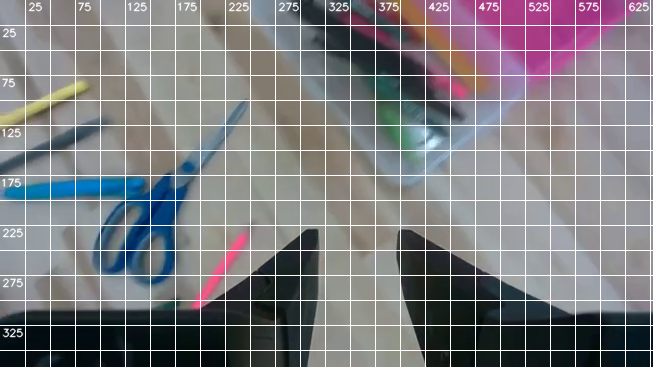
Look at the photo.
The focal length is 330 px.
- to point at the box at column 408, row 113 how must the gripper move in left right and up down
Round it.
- For a straight-on approach to the box at column 408, row 113, shift the end effector 6 centimetres to the right and 1 centimetre up.
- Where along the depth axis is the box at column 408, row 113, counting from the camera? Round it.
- The distance between the lens and the box at column 408, row 113 is 29 centimetres.
